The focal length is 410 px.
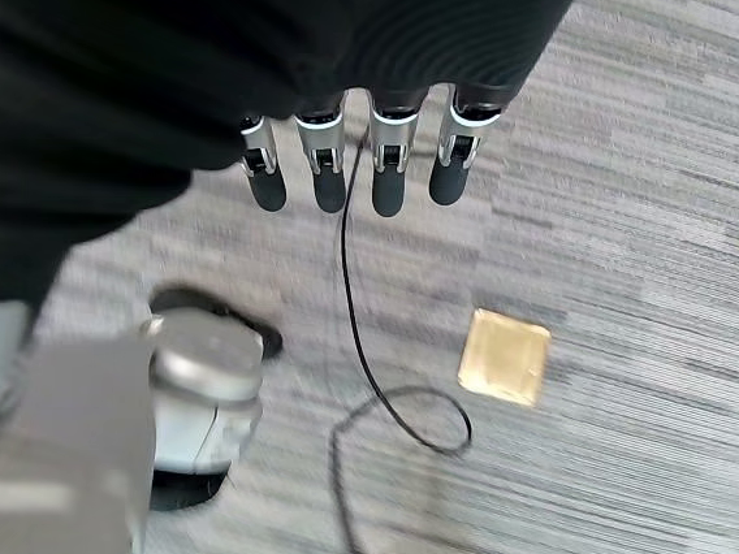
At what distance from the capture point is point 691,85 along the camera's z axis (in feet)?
2.009

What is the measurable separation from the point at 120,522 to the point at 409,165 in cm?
51.3

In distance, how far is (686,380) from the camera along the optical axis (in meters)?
0.575

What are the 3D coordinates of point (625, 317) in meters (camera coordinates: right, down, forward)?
(0.351, 0.057, 0.578)

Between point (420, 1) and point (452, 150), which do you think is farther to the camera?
point (452, 150)

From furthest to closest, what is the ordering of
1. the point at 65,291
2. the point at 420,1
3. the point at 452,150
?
the point at 65,291
the point at 452,150
the point at 420,1

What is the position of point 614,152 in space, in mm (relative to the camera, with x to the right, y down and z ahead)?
(340, -171, 597)

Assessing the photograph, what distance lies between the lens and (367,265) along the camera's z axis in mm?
555

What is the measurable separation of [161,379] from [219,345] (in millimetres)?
49

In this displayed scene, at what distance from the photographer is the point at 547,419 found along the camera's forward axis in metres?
0.558

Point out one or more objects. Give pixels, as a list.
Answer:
- small tan square (505, 356)

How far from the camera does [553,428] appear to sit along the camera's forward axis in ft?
1.827

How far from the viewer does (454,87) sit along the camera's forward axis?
0.103 meters

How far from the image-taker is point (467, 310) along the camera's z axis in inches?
22.19

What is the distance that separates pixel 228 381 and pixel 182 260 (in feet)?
1.040

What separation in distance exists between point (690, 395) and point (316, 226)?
56.3 cm

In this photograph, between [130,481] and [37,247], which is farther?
[130,481]

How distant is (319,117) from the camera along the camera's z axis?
0.442 ft
